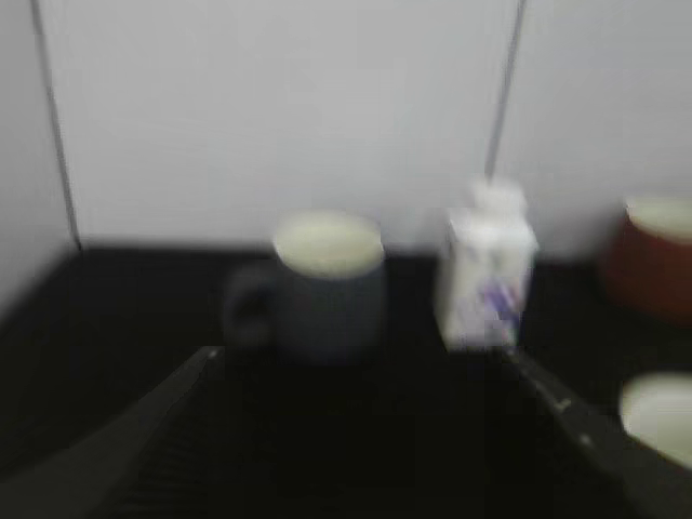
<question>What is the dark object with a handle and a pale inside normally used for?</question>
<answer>It is normally used for drinking hot drinks such as coffee or tea.</answer>
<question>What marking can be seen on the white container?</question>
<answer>It has a blurry purple-blue printed patch on its lower front.</answer>
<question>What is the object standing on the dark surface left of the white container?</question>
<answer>A dark grey mug</answer>
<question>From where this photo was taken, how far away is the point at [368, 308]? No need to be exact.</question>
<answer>36 cm</answer>
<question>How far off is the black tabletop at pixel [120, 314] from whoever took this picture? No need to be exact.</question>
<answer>38 cm</answer>
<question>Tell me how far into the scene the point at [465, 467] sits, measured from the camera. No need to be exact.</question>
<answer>28 cm</answer>
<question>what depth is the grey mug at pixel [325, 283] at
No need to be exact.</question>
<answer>36 cm</answer>
